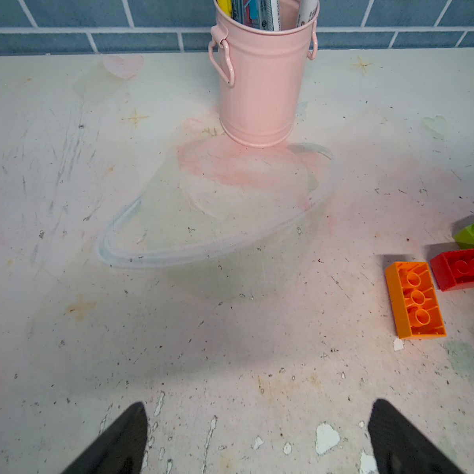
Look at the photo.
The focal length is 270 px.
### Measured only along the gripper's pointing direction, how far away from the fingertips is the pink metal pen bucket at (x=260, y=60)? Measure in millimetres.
217

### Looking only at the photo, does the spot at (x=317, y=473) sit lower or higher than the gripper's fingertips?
lower

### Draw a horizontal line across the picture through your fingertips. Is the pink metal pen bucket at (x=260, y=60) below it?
no

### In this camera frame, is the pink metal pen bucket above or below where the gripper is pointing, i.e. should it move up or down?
up

